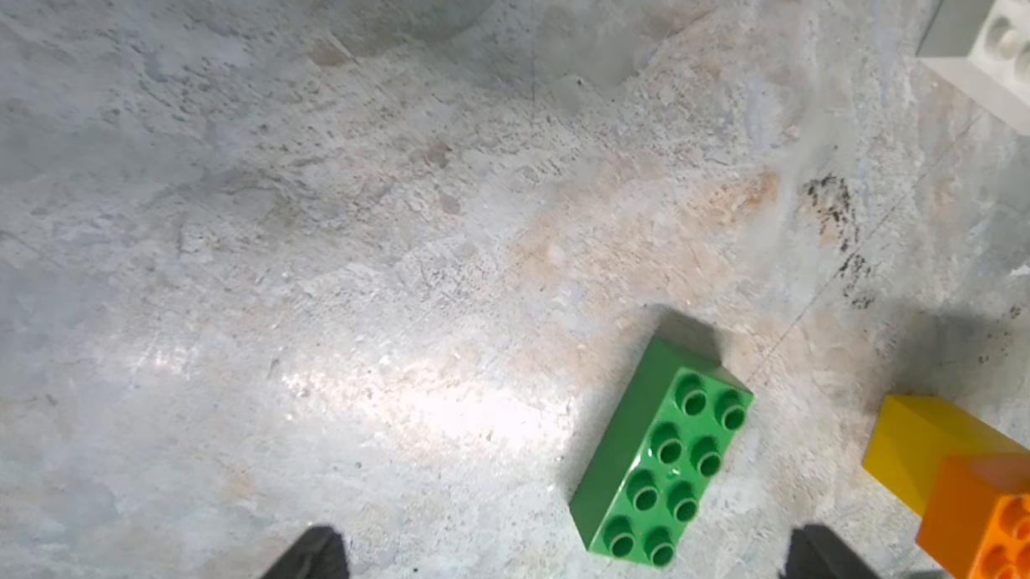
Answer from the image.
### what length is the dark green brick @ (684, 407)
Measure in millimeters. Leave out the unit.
66

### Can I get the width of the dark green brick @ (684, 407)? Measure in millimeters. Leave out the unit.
36

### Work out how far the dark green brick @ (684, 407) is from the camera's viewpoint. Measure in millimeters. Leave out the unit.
170

